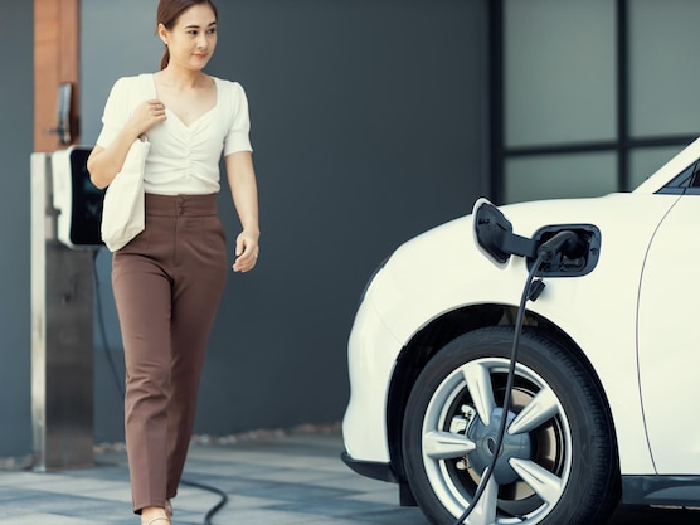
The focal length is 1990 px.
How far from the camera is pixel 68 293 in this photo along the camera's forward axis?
9872mm

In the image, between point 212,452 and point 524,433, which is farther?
point 212,452

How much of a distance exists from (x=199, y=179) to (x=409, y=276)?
2.51 ft

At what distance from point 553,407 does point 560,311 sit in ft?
0.97

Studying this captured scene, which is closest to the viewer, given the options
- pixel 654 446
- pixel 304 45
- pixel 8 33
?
pixel 654 446

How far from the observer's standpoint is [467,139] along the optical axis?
45.6 feet

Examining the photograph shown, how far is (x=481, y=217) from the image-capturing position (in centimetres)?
614

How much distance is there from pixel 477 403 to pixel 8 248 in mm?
4568

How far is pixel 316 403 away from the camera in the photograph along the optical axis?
488 inches

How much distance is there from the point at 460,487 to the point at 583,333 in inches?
30.0

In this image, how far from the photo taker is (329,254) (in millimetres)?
12524

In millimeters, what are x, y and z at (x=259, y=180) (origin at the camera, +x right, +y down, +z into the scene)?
(-538, -489, 11875)

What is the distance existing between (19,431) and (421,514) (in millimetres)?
3436

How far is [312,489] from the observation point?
8.72 m

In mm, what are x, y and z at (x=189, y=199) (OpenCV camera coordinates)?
(-523, -205, 6467)

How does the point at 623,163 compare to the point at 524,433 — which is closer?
the point at 524,433

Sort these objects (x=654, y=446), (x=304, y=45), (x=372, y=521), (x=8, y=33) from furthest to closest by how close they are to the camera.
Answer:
(x=304, y=45)
(x=8, y=33)
(x=372, y=521)
(x=654, y=446)

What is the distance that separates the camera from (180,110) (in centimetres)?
655

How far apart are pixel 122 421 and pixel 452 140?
3.84 metres

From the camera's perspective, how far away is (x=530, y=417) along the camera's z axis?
20.1 ft

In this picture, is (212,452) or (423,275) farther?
(212,452)

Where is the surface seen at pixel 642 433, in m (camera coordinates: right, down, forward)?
(0.86, 0.50, 5.81)

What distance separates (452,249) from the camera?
6.46m
